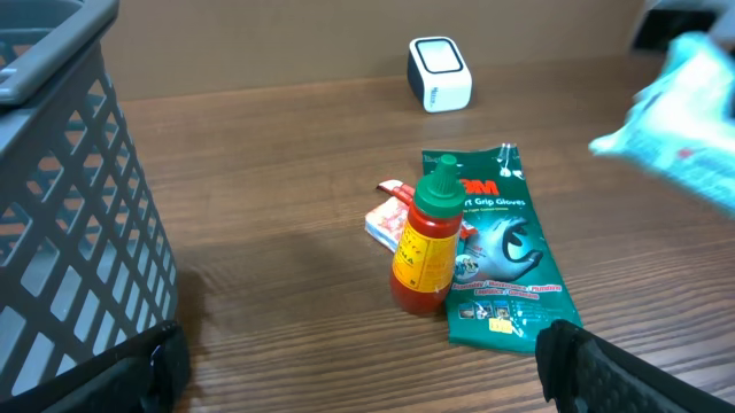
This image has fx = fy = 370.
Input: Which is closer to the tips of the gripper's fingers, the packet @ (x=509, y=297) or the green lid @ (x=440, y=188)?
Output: the green lid
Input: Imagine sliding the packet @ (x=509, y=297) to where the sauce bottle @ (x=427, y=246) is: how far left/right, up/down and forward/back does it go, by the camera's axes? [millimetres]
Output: 94 millimetres to the left, 60 millimetres up, 68 millimetres back
